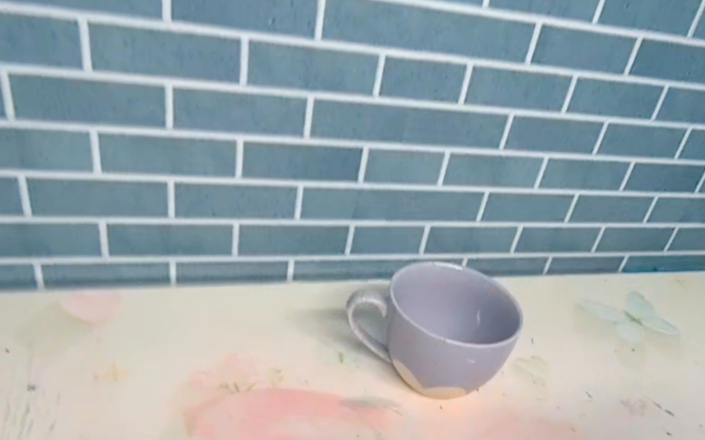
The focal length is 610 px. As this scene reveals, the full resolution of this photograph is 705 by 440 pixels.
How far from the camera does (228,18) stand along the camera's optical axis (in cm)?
55.6

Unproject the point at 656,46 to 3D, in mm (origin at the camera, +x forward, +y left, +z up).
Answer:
(709, -333, 168)

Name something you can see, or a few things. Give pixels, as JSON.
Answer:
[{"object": "lilac cup", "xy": [449, 328]}]

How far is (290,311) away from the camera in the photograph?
0.596 metres

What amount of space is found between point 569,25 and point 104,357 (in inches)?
21.11

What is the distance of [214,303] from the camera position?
0.584m

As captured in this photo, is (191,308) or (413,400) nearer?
(413,400)

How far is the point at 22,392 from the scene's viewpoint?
0.450m

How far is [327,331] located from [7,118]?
31.3cm

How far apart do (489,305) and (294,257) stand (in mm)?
234

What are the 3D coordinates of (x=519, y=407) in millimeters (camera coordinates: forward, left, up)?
(516, -148, -158)

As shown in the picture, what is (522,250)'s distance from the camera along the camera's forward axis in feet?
2.578

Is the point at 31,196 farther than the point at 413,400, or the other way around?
the point at 31,196

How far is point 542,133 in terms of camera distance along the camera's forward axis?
71.5 cm

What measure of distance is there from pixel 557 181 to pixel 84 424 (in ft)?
1.884

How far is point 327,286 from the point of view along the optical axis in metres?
0.647

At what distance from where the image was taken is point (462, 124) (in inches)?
26.66
